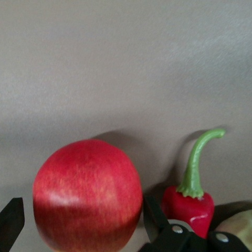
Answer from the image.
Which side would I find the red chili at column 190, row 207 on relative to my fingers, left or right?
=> right
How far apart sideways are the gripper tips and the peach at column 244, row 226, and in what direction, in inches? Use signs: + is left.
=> -4.4
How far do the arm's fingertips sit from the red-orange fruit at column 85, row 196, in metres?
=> 0.053
